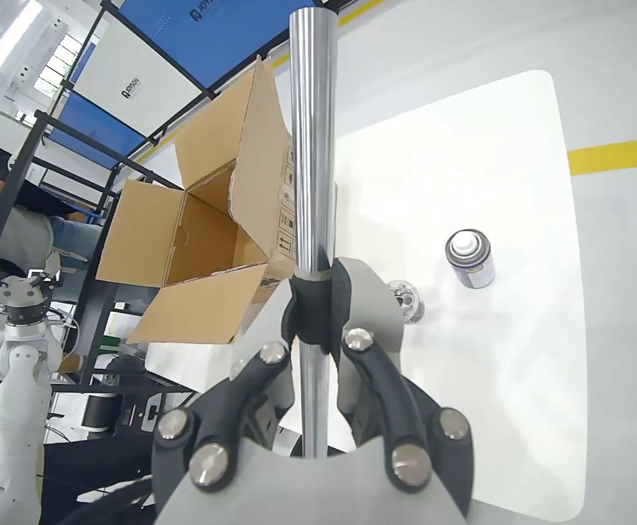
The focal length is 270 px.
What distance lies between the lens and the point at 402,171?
1.588 feet

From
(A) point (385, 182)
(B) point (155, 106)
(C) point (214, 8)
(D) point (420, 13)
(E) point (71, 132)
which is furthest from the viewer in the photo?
(B) point (155, 106)

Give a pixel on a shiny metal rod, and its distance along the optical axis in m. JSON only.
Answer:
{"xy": [312, 137], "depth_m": 0.102}

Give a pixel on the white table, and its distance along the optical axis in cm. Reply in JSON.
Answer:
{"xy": [479, 155], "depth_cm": 41.0}

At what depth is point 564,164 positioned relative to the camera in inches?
13.25

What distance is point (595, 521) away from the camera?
549 millimetres

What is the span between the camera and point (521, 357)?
304 millimetres

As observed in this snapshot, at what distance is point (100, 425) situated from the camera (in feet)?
5.115

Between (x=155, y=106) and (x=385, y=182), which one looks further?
(x=155, y=106)

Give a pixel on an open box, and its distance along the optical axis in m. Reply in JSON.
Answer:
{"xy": [207, 235], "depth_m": 0.641}

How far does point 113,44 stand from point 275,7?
158.7cm

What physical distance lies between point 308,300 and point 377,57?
2.073 m

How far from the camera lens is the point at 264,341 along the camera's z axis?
9.2 centimetres

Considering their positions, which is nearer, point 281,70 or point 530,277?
point 530,277

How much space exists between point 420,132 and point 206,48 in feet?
9.143

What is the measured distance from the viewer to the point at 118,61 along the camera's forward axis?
2564 millimetres

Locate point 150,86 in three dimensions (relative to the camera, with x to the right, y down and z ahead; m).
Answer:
(-1.766, -1.826, 2.819)

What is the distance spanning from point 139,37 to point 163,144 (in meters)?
1.195

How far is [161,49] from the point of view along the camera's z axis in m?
2.408

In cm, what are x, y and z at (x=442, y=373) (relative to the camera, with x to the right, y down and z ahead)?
(16.1, 15.0, 35.0)

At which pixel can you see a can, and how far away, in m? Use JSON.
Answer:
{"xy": [470, 259], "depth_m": 0.282}
